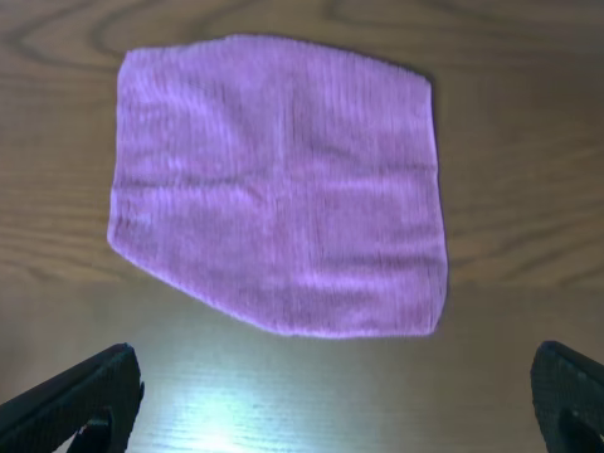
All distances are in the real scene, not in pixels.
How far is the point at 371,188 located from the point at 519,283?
0.150 meters

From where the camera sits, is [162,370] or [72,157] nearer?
[162,370]

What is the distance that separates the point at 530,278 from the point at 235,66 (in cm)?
32.9

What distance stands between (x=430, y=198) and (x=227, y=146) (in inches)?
7.60

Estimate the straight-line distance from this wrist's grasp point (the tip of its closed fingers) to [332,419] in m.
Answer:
0.294

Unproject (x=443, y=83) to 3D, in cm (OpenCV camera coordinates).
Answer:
(12.9, -12.9, 36.0)

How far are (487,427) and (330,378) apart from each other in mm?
138

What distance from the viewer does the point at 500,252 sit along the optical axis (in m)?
0.340

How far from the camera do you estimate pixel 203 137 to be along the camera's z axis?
0.394 metres

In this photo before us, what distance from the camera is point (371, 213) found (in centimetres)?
36.1

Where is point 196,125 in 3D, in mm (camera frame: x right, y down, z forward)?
(-99, -97, 396)

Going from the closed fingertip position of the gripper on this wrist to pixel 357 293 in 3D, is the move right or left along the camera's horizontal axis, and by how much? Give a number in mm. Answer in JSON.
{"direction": "right", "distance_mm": 43}

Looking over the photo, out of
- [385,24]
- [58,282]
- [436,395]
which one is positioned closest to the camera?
[436,395]

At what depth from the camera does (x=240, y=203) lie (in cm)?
38.1

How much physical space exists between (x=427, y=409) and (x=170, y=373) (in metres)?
0.233

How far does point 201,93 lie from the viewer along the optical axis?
1.299 ft

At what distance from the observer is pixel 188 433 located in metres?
0.378

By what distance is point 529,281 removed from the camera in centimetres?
33.4

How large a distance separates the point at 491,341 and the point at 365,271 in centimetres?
12.2

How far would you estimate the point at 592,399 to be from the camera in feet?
0.228

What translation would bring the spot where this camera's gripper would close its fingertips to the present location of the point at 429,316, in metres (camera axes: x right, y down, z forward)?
(0.103, 0.043, 0.248)

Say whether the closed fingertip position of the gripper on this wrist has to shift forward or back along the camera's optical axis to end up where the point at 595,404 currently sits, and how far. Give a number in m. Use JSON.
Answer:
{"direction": "back", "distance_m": 0.026}

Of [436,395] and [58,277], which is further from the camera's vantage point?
[58,277]

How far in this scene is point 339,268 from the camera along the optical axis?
361 mm

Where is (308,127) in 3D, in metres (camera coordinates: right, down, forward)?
(0.007, -0.091, 0.378)

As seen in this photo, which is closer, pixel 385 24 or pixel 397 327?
pixel 397 327

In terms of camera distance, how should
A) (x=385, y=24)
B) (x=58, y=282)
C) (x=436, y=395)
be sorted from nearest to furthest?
(x=436, y=395) < (x=385, y=24) < (x=58, y=282)
